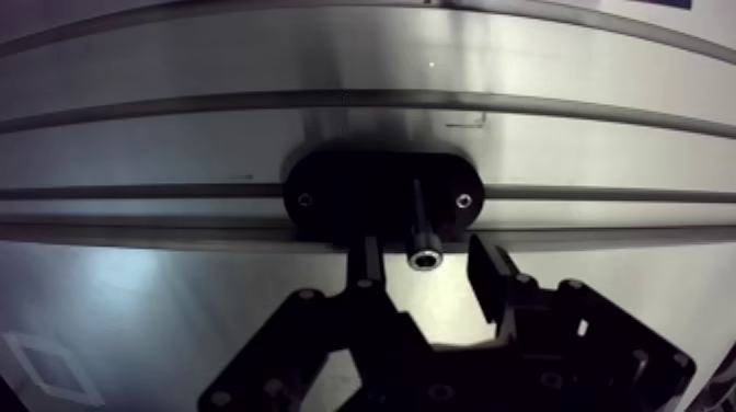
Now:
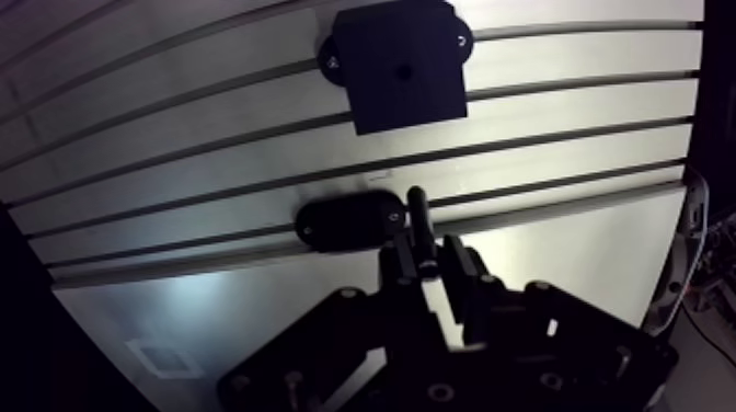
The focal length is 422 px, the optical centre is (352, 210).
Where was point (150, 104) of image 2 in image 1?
out of view
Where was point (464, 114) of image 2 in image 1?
[685, 1]
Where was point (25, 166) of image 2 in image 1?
out of view
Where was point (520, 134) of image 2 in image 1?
[667, 108]
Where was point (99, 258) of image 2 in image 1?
out of view
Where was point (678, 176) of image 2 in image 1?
out of view
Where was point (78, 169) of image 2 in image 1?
out of view
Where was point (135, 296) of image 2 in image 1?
[15, 266]
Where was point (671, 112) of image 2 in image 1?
out of view
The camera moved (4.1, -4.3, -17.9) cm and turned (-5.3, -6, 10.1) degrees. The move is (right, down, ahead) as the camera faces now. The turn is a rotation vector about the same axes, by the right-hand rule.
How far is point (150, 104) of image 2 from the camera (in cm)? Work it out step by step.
In image 1: out of view, so can't triangulate
Depth: about 33.4 cm
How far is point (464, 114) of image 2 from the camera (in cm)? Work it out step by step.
In image 1: (685, 1)
Lens distortion: too large to triangulate
Depth: about 26.1 cm
